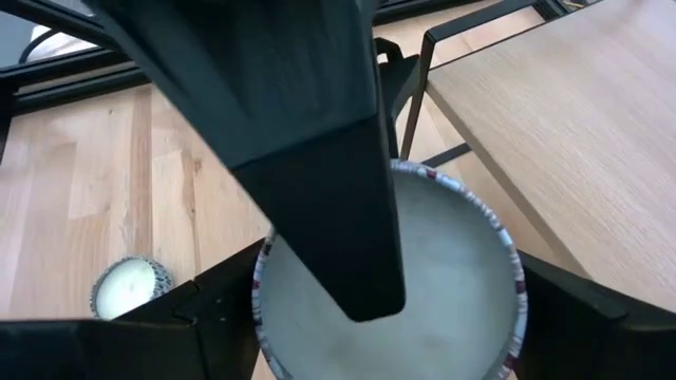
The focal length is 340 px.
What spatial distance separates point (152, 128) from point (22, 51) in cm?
26.2

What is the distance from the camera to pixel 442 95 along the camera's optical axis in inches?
8.87

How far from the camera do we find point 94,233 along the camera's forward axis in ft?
1.183

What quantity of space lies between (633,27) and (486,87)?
119mm

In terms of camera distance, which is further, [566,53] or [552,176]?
[566,53]

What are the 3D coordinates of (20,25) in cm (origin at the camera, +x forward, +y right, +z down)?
(51.9, -48.7, -25.4)

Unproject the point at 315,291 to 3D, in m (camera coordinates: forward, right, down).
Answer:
(0.077, -0.006, 0.022)

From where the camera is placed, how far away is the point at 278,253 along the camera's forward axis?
7.8cm

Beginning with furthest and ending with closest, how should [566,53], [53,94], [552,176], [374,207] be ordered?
1. [53,94]
2. [566,53]
3. [552,176]
4. [374,207]

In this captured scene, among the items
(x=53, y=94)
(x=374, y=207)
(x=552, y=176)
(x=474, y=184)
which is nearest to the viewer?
(x=374, y=207)

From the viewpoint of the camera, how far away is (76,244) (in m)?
0.356

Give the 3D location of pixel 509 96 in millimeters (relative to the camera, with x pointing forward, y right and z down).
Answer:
(220, 109, -62)

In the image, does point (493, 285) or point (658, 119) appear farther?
point (658, 119)

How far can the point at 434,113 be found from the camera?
399 mm

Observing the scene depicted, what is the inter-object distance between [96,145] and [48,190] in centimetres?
7.2

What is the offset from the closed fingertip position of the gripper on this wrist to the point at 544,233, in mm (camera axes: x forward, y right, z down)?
(76, 101, 4)

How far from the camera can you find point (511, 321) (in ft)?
0.248

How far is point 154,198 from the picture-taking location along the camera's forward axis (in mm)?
375

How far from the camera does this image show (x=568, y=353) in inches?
2.63

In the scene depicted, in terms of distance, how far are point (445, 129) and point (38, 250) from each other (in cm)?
45.7

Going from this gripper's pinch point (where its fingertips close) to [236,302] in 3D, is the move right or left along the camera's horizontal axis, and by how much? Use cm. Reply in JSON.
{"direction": "left", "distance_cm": 3.3}

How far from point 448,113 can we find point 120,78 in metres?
0.434

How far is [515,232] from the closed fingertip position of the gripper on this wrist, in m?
0.270

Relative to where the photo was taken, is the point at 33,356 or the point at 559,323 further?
the point at 559,323

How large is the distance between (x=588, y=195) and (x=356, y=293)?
181 mm

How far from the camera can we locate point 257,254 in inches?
3.51

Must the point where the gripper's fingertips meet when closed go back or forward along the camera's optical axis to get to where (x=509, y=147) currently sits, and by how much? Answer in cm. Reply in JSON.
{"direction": "forward", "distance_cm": 9.4}
